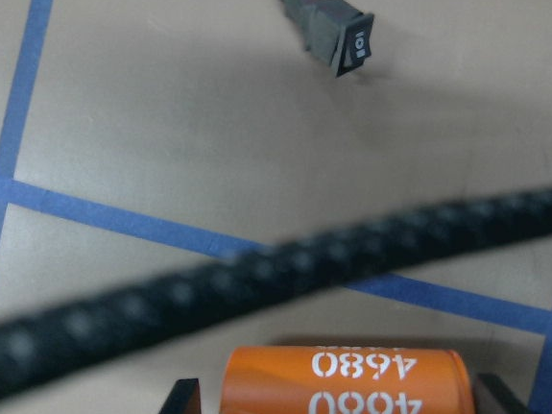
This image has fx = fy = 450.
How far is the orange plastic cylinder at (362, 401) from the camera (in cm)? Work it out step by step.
Actual size: about 7.8 cm
Edges: (222, 401), (472, 401)
Apparent size = 472 - 222 = 250 px
Depth = focal length * actual size / apparent size = 450 * 7.8 / 250 = 14.0 cm
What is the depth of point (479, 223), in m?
0.178
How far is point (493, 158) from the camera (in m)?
0.177
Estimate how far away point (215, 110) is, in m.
0.186
